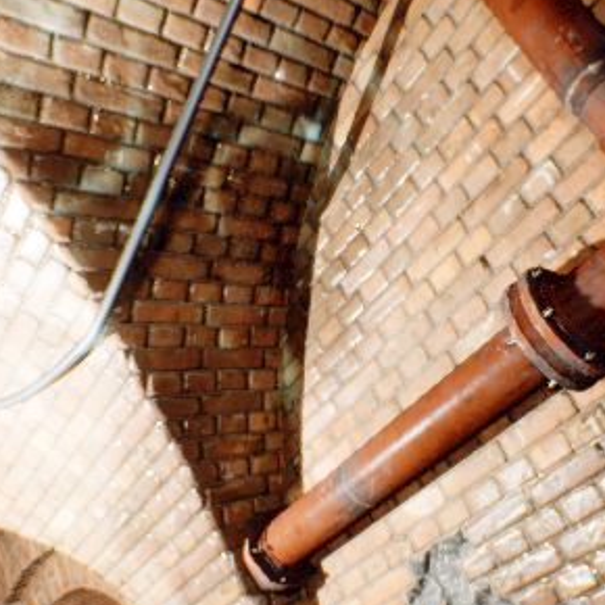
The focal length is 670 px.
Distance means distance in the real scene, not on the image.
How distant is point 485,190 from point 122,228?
1302 mm

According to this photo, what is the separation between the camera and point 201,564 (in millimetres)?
2847

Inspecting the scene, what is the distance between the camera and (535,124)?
83.9 inches

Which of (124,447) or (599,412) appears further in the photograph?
(124,447)

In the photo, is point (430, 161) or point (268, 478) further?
point (268, 478)

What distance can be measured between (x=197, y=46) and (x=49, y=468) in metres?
1.93

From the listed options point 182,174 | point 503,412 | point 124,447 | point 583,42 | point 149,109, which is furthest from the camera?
point 124,447

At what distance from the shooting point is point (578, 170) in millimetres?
2000

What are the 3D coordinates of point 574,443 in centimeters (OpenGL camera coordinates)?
(85, -44, -196)

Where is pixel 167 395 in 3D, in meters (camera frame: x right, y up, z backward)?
(-0.51, -0.37, -2.71)

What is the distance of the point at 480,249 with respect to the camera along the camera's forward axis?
2269mm

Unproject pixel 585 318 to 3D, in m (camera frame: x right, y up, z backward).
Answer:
(0.79, -0.04, -1.77)

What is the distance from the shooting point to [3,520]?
347 centimetres

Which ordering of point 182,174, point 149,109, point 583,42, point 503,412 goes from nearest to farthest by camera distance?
point 583,42, point 503,412, point 149,109, point 182,174

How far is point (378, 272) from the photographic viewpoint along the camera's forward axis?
264 cm

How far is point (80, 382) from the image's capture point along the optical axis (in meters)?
2.76

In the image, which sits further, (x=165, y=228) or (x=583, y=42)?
(x=165, y=228)

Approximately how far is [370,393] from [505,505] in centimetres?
72

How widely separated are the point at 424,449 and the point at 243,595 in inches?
42.6

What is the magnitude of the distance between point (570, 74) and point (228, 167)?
136 cm

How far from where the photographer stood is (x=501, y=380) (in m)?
1.96

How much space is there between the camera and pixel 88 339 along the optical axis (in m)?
2.51

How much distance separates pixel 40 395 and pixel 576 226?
2.19 m
